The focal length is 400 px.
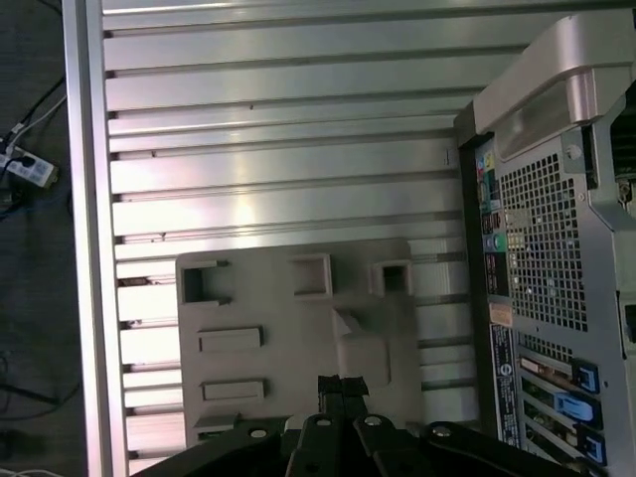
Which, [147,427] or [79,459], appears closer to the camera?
[147,427]

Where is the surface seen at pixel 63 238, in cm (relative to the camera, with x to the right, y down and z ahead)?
(-76.9, -1.9, 118.4)

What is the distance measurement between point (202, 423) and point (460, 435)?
292 millimetres

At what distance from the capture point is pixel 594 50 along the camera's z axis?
0.210 metres

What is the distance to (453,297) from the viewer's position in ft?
1.220

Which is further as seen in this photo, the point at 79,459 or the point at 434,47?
the point at 79,459

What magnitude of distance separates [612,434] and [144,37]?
0.475 meters

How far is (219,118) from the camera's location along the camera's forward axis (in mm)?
374

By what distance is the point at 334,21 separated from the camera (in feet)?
1.243

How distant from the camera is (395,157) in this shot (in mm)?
375

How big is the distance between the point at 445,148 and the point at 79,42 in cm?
36.5

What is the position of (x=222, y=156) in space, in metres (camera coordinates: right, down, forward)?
(-0.089, -0.083, 0.372)

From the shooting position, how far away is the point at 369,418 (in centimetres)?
11.6

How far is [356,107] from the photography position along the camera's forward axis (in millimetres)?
377

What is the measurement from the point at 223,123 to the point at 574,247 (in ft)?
0.999

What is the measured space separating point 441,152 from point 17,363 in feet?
4.467

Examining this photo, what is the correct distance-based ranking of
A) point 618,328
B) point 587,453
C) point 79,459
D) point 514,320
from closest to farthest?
1. point 618,328
2. point 587,453
3. point 514,320
4. point 79,459

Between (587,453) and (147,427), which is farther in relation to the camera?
(147,427)

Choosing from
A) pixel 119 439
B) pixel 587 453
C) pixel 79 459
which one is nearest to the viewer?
pixel 587 453

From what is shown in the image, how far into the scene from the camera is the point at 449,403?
368 mm

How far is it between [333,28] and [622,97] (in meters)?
0.256

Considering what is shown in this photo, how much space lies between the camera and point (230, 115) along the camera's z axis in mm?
374

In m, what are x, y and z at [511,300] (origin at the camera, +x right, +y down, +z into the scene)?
(0.156, 0.045, 0.313)
